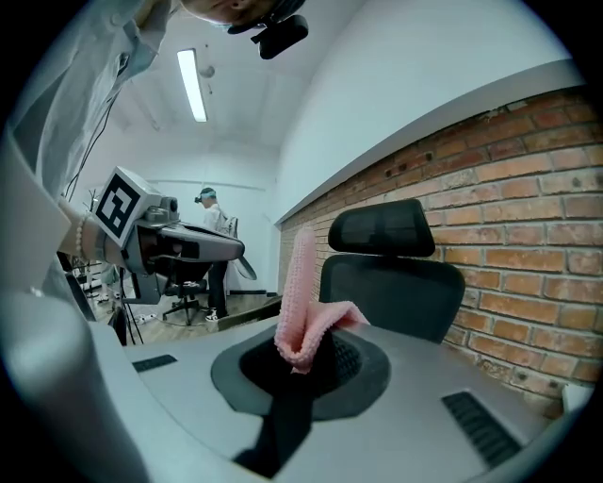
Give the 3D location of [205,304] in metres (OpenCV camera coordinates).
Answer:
(-1.604, 1.007, 1.982)

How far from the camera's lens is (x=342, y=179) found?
826 mm

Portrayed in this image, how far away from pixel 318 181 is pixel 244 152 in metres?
2.756

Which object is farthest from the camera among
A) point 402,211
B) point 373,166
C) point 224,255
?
point 373,166

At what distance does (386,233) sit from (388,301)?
230 mm

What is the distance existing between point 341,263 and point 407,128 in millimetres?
590

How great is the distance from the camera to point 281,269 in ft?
8.348

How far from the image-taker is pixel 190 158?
230.6 centimetres

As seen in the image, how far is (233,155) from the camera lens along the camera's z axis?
2635 mm

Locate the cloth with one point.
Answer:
(303, 302)

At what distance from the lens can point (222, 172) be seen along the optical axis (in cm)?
256.9

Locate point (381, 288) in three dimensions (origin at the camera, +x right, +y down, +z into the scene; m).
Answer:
(0.278, 0.161, 0.461)

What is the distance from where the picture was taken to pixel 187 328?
1250 millimetres

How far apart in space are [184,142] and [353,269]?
4.029 metres

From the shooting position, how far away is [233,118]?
2080 millimetres

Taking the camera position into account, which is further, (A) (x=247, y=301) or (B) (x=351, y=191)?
(A) (x=247, y=301)

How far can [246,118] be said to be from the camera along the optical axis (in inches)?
83.51

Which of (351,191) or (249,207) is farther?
(249,207)
